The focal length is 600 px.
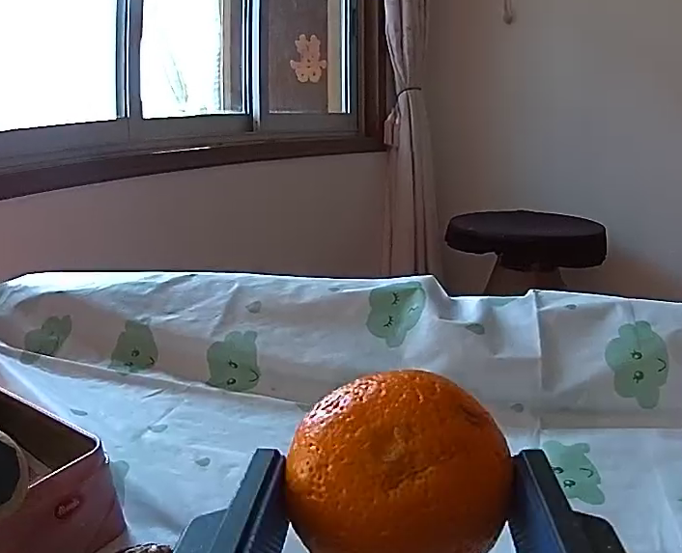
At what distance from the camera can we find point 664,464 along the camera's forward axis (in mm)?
292

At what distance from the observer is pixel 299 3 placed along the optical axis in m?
2.128

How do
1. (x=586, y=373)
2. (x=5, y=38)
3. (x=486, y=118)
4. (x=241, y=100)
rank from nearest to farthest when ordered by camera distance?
(x=586, y=373)
(x=5, y=38)
(x=241, y=100)
(x=486, y=118)

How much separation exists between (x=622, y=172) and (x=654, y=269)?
0.422 meters

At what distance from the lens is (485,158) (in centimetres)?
250.0

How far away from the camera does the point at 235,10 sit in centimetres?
184.7

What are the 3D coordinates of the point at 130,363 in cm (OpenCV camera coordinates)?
(-16.9, 6.7, 45.2)

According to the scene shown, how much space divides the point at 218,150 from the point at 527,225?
1107mm

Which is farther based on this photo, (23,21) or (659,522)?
(23,21)

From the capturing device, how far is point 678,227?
82.46 inches

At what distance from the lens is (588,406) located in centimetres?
34.8

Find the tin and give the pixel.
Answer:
[50, 466]

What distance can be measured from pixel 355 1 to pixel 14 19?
4.686ft

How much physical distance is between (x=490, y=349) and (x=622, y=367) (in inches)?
3.54

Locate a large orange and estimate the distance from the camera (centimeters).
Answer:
[398,481], 9.8 centimeters

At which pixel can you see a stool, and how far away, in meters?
[526,235], 1.935 meters

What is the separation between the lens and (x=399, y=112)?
2.346m

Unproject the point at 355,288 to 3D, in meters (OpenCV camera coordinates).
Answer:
(0.011, 0.009, 0.451)

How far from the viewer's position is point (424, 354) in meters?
0.393

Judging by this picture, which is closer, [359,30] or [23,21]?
[23,21]
